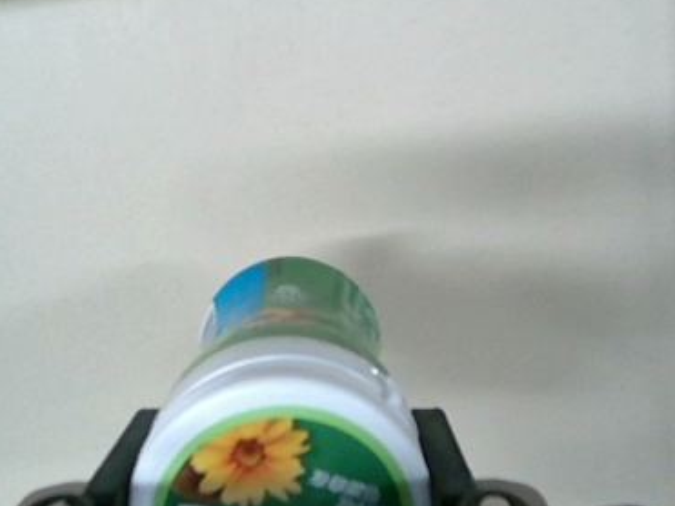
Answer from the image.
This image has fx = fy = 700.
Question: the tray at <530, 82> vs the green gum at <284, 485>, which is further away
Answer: I think the tray.

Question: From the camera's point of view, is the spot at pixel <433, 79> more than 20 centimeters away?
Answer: Yes.

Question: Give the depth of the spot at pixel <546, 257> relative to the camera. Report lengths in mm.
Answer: Estimated at 277 millimeters.

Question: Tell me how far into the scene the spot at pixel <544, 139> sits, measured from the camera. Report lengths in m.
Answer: It's about 0.264 meters away.

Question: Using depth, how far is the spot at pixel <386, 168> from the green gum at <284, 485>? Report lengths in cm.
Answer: About 16.6 centimeters, straight-line.

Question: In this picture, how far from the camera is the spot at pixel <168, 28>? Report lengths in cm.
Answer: That's 25.9 centimeters.

